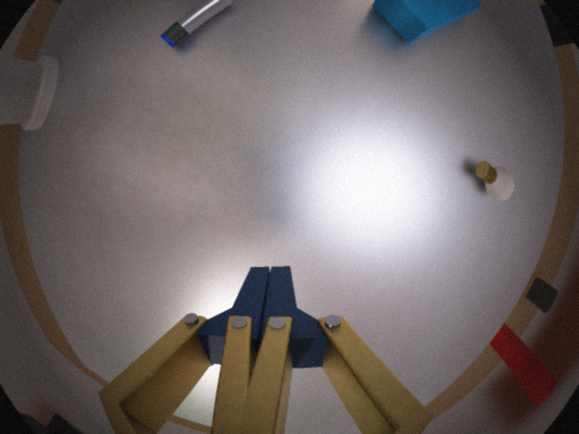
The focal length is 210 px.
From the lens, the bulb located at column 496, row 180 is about ten centimetres away.
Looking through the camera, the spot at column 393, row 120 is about eleven centimetres away.
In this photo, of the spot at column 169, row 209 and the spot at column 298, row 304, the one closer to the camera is the spot at column 169, row 209.
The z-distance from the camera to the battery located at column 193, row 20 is eight centimetres.
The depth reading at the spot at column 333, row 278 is fourteen centimetres.
